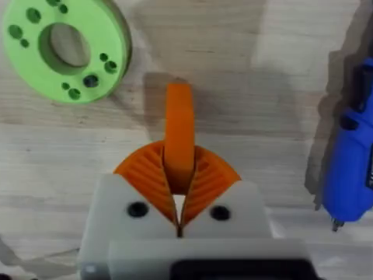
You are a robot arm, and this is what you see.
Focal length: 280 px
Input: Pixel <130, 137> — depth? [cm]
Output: Looks like 26.7 centimetres.
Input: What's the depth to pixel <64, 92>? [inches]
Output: Depth: 8.6 inches.
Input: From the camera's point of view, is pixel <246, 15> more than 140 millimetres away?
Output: yes
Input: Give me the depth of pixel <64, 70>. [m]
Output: About 0.215 metres.
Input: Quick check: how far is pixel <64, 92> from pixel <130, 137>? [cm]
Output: Roughly 7.4 centimetres.
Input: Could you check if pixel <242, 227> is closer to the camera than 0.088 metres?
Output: no
